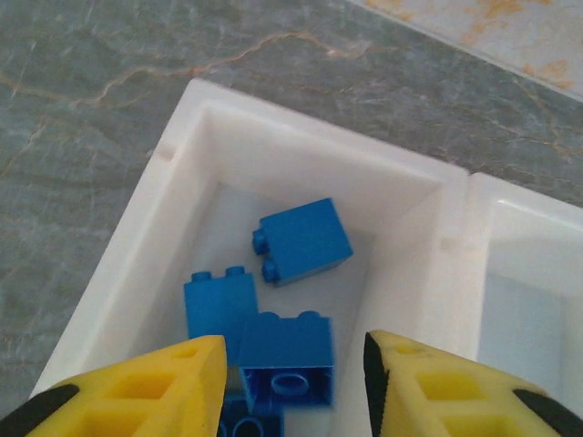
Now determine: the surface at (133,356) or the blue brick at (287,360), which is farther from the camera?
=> the surface at (133,356)
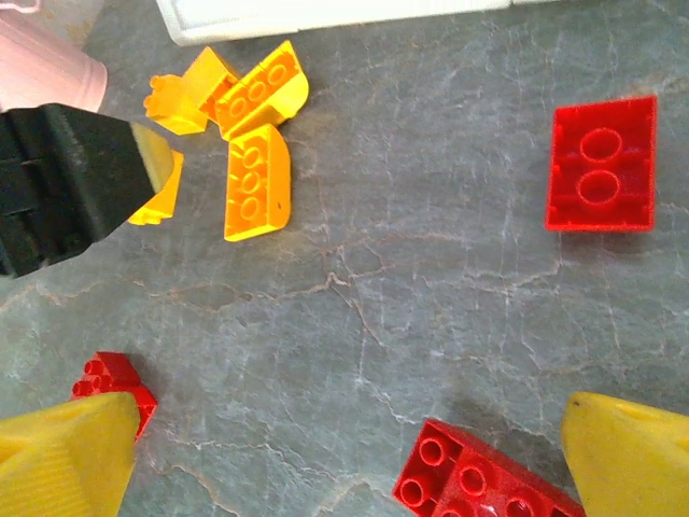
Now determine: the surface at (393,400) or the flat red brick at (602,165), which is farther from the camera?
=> the surface at (393,400)
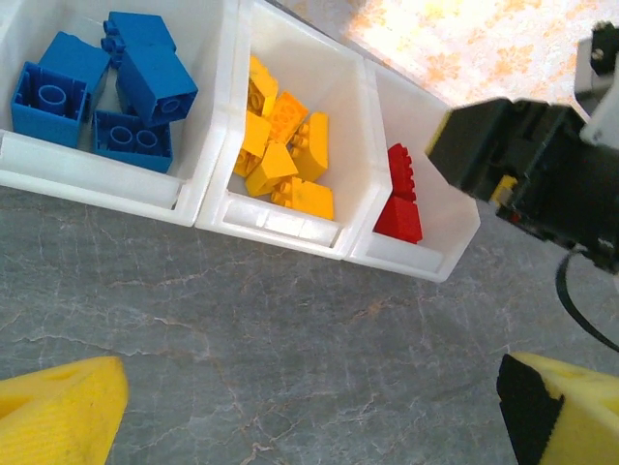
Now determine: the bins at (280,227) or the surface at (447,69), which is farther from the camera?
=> the surface at (447,69)
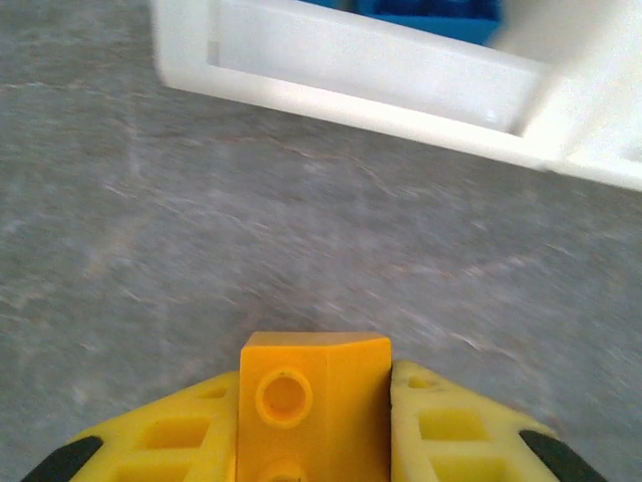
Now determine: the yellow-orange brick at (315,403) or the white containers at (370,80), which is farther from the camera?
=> the white containers
